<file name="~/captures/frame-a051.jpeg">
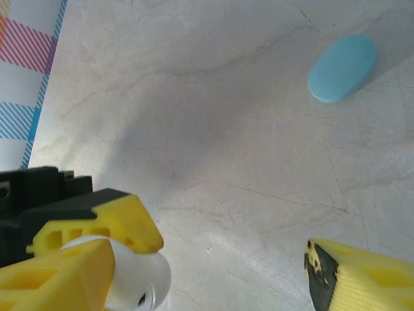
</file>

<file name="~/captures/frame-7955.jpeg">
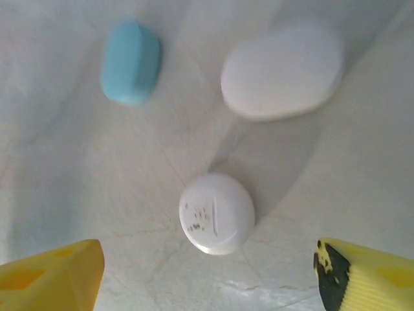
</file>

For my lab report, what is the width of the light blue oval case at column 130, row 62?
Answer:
1.7 inches
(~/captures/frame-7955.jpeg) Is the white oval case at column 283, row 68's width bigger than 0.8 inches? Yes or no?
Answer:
Yes
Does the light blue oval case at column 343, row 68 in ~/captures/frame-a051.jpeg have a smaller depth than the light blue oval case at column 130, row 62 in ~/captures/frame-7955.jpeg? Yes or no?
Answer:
No
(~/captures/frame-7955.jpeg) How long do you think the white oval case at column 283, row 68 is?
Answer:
2.3 inches
